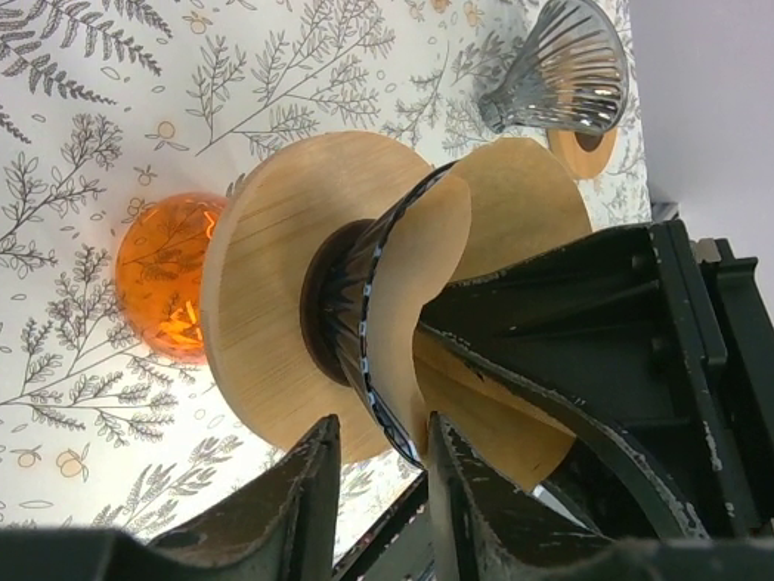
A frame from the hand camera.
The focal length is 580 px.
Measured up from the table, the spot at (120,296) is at 0 mm.
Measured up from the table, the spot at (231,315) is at 141 mm.
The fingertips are 194 mm off the table.
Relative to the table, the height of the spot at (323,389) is 141 mm.
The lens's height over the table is 298 mm.
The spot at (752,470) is 265 mm above the table.
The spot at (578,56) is 61 mm above the table.
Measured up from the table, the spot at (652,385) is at 239 mm.
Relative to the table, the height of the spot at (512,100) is 33 mm.
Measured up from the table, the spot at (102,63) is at 0 mm.
